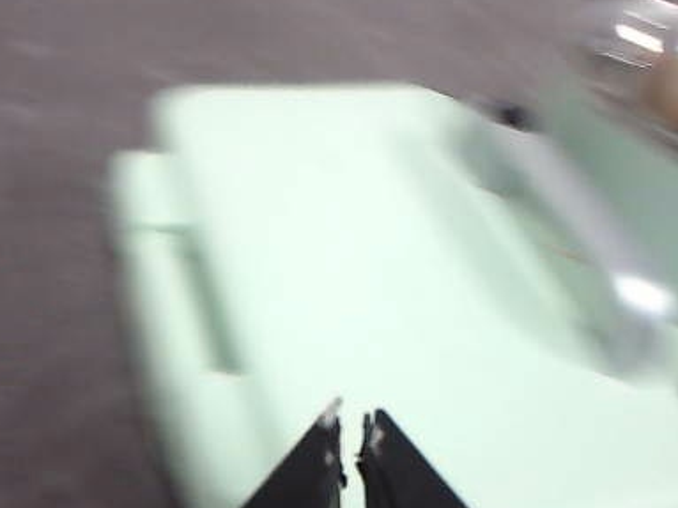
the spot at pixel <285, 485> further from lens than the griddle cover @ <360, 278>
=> No.
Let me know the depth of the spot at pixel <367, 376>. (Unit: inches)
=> 11.1 inches.
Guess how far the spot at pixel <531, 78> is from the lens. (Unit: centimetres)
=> 65.4 centimetres.
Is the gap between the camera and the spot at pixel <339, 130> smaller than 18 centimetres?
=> No.
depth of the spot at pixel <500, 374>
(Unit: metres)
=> 0.293 metres.
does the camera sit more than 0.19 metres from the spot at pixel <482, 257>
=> Yes.
